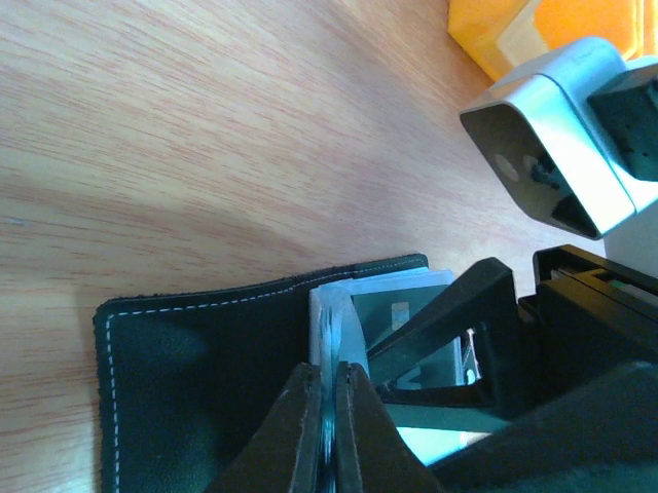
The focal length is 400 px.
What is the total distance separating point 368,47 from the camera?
0.182 metres

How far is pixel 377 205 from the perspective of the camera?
18.2 centimetres

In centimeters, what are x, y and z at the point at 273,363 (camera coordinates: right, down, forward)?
(-1.7, 4.0, 13.6)

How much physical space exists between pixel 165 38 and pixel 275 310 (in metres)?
0.089

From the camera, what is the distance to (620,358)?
0.318 ft

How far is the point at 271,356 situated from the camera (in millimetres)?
135

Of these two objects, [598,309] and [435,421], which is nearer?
[598,309]

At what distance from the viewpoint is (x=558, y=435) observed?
0.076 meters

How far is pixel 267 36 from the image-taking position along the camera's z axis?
14.0cm

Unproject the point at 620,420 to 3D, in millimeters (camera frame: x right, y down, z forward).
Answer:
(53, 32, 72)

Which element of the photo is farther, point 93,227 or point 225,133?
point 225,133

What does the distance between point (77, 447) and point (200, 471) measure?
0.036 m

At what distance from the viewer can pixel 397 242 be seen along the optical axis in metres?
0.191

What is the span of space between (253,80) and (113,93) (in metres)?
0.047

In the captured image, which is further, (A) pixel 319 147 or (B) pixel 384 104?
(B) pixel 384 104

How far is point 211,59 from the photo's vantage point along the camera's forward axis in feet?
0.406

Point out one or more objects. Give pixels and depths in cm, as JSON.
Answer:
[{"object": "wallet", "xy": [194, 381], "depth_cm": 11.4}]

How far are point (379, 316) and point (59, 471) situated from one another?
111mm
